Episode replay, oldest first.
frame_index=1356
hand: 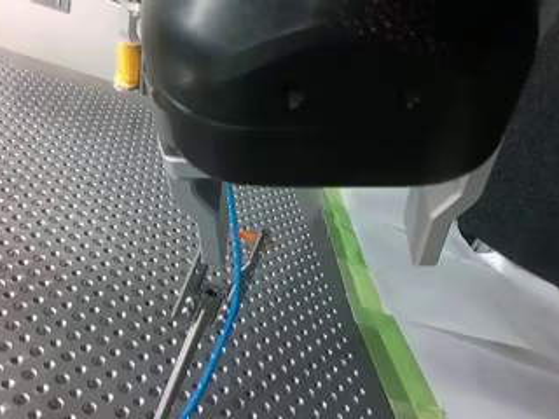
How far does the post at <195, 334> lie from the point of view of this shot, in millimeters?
279 mm
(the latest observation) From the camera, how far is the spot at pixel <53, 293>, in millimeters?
406 mm
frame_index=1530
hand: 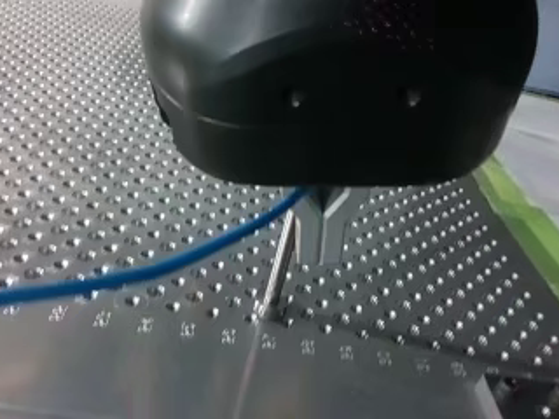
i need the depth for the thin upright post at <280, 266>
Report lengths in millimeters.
263 mm
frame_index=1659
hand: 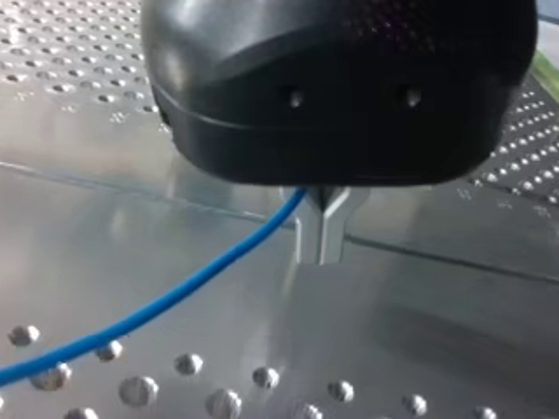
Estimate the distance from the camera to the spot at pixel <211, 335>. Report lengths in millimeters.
142 mm
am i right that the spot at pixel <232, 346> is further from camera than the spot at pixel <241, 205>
no
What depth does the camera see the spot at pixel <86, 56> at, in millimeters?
278 mm
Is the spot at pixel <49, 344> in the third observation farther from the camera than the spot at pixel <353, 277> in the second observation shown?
no
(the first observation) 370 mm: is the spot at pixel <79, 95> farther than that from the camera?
yes
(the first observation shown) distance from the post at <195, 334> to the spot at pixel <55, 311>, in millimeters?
163 mm
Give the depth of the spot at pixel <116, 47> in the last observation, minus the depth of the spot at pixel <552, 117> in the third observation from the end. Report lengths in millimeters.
-532 mm
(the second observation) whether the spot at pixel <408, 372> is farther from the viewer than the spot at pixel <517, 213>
no
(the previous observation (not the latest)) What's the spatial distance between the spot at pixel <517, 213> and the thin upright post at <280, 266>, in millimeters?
274 mm
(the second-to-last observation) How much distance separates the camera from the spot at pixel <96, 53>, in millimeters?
562 mm
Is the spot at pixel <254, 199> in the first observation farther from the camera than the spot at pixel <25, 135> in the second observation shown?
yes
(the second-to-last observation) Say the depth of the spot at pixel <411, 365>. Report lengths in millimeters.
266 mm
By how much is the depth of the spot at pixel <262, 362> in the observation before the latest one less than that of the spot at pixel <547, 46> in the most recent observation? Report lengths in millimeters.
377 mm
